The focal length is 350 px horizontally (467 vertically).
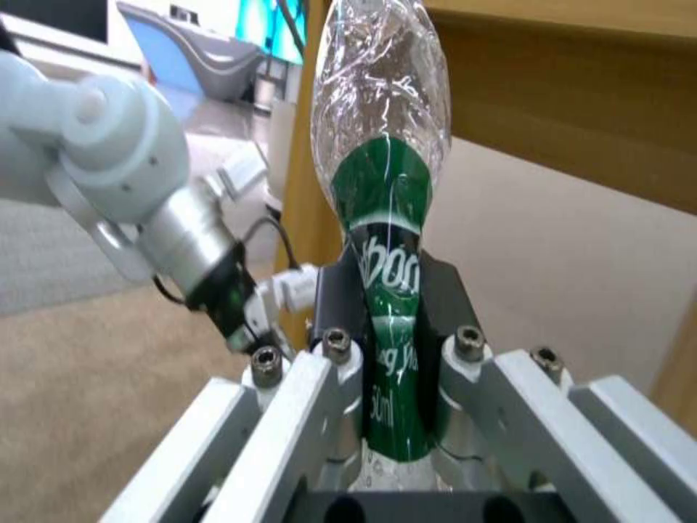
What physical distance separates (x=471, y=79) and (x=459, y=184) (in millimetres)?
355

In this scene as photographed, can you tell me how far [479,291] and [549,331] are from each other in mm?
213

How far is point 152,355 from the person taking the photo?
934 mm

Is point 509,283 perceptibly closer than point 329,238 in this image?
No

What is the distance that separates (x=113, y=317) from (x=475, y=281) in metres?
1.103

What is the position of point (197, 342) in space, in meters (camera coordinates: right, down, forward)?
(-0.440, 0.179, 1.022)

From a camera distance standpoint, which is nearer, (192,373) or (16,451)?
(16,451)

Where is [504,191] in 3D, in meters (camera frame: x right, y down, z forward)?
(0.462, -0.154, 1.055)

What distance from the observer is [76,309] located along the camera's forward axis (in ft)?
3.336

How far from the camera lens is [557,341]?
100.8 centimetres

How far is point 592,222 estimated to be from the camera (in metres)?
0.926

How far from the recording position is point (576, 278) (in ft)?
3.164

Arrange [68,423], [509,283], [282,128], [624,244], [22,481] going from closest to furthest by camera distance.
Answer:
[22,481] < [68,423] < [624,244] < [509,283] < [282,128]

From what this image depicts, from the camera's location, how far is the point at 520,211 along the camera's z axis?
103.3cm

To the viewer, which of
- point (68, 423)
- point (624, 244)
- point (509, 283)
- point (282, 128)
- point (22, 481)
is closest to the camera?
point (22, 481)

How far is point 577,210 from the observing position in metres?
0.943

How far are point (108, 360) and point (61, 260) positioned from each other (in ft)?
1.725

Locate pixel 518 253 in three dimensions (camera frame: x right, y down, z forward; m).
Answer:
(0.502, -0.015, 1.049)

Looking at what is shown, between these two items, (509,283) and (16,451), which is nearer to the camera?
(16,451)

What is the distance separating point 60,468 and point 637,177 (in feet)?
3.708

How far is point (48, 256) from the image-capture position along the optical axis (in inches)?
47.03

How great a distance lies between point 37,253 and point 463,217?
143.3 cm

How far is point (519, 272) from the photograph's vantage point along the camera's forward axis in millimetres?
1055
